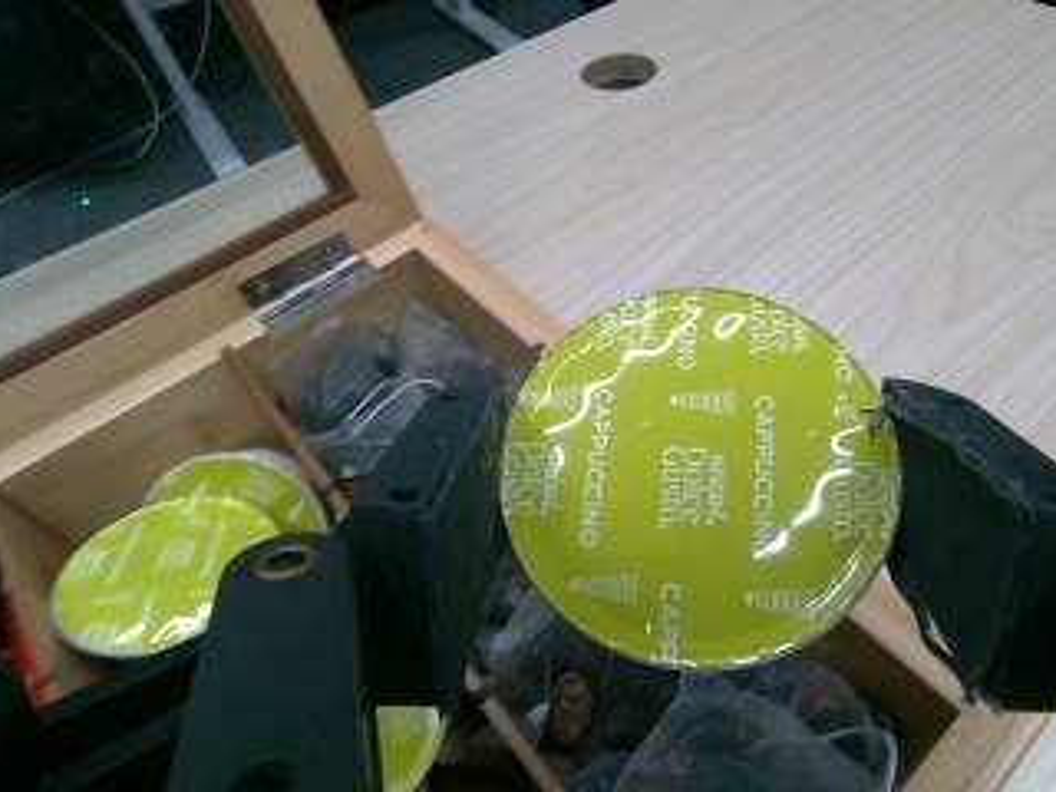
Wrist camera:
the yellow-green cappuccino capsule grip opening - 4.8 centimetres
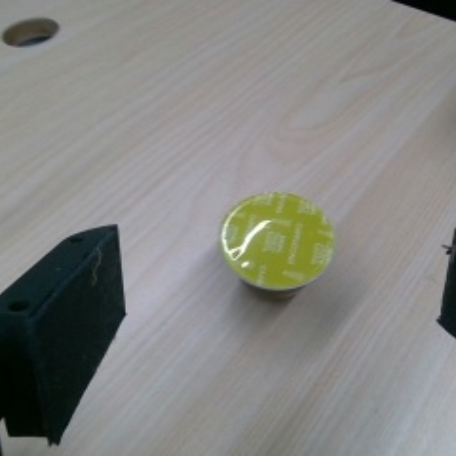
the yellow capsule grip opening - 5.2 centimetres
